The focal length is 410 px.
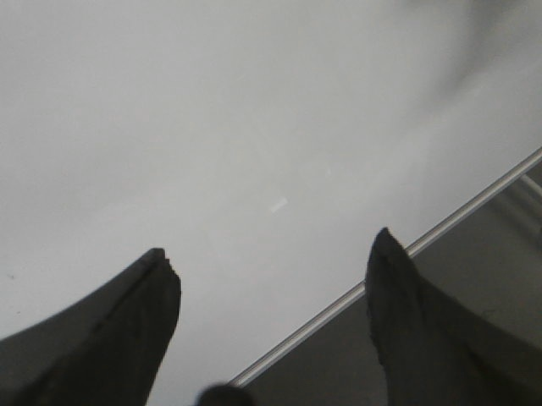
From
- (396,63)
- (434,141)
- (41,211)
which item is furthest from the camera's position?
(434,141)

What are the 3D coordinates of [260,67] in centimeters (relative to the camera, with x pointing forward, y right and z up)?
(30.4, -0.8, 8.6)

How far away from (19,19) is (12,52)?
0.02m

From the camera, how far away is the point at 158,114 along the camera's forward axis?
28.5 cm

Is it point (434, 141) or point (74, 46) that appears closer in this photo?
point (74, 46)

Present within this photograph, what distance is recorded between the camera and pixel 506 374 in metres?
0.06

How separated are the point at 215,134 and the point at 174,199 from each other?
0.190 ft

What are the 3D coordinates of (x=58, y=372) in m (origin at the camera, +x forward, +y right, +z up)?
(0.063, -0.032, -0.029)

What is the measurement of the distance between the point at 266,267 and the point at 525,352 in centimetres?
32.0

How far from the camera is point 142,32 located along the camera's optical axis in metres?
0.26

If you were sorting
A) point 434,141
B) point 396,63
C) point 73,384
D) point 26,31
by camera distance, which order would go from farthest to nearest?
point 434,141
point 396,63
point 26,31
point 73,384

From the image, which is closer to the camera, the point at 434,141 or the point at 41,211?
the point at 41,211

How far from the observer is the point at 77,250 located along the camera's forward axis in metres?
0.30

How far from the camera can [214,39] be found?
0.28 metres

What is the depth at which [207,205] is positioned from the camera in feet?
1.08

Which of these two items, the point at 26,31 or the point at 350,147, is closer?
the point at 26,31

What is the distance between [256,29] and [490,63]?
0.823ft

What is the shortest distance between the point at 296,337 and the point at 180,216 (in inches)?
7.84

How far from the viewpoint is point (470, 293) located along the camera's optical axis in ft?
3.53

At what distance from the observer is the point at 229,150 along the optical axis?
0.32m

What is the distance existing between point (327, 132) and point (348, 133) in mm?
22

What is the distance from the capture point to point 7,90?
242mm

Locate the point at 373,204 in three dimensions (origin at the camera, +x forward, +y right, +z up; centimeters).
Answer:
(41.2, 10.1, -2.0)
